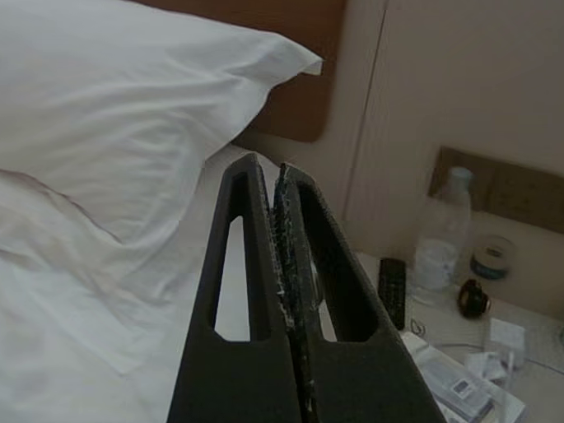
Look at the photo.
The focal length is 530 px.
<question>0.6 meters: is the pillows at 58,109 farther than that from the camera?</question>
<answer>Yes.</answer>
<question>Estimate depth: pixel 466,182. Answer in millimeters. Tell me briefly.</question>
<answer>Looking through the camera, pixel 466,182 is about 809 millimeters away.</answer>
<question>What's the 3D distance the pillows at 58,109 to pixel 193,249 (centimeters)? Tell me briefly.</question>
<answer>The segment joining the pillows at 58,109 and pixel 193,249 has a length of 28.6 centimeters.</answer>
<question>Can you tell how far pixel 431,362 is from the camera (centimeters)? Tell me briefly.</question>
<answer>Pixel 431,362 lies at roughly 76.3 centimeters from the camera.</answer>
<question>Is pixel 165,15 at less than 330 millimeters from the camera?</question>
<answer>No.</answer>
